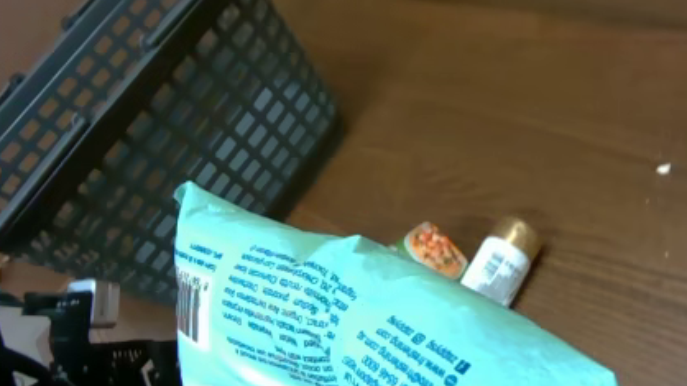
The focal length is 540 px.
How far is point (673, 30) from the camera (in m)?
0.574
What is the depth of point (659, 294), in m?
0.445
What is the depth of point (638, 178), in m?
0.506
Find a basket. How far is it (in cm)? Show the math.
Position in the image: (171, 96)
Opposite edges: (27, 259), (278, 15)
Apparent size = √((278 - 27)² + (259 - 15)²) = 350 px
Physical size ≈ 35.7 cm
Distance = focal length · physical size / apparent size = 540 · 35.7 / 350 = 55.1 cm
